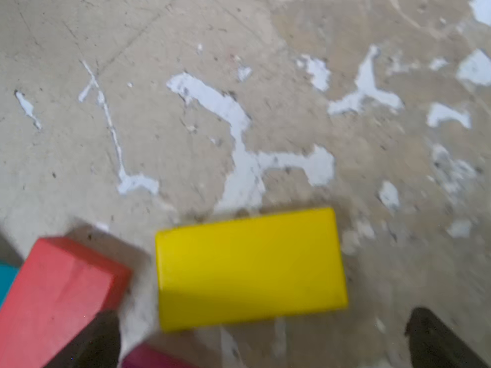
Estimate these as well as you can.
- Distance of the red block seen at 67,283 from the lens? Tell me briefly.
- Depth: 10.5 cm.
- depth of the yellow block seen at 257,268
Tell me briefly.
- The yellow block seen at 257,268 sits about 10.6 cm away.
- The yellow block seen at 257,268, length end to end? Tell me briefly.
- Looks like 5.8 cm.
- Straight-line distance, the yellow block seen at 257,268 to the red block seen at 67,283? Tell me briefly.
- Roughly 5.9 cm in a straight line.
